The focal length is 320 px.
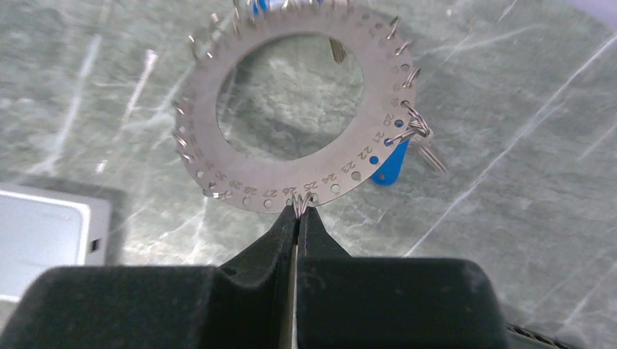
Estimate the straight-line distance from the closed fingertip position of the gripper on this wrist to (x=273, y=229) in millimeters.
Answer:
39

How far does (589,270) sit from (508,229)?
65 mm

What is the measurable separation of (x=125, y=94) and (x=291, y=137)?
11.9cm

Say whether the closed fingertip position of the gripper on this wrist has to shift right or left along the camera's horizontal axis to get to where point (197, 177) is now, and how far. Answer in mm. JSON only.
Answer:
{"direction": "left", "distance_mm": 60}

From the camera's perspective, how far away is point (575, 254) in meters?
0.220

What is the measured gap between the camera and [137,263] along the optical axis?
223 millimetres

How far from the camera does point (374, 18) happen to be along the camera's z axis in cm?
18.6

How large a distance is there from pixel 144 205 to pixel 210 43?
120mm

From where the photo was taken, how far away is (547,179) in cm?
21.8

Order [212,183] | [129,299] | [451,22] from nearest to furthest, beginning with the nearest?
[129,299]
[212,183]
[451,22]

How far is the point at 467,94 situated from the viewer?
21.6cm

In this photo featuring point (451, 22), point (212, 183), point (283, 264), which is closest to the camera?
point (283, 264)

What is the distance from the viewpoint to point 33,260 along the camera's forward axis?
200 millimetres

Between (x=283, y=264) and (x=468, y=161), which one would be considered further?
(x=468, y=161)

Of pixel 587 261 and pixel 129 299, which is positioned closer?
pixel 129 299

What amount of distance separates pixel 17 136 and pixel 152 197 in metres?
0.104

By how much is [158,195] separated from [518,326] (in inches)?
10.60

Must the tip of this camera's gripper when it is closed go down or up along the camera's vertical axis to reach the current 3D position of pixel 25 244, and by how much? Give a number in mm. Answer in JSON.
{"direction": "down", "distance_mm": 27}

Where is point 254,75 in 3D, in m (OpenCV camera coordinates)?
(-0.041, -0.067, 0.216)

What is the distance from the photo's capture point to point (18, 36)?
216mm

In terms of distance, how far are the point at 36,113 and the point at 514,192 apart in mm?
338

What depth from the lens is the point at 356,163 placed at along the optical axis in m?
0.164

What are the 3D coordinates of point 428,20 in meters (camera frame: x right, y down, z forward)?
(0.078, -0.104, 0.214)

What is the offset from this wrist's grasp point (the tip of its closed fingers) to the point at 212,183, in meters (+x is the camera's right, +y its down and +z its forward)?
(-0.052, -0.013, 0.029)

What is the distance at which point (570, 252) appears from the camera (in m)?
0.220

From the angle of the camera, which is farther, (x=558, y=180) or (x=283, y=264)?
(x=558, y=180)

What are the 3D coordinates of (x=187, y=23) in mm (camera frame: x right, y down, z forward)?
(-87, -103, 215)
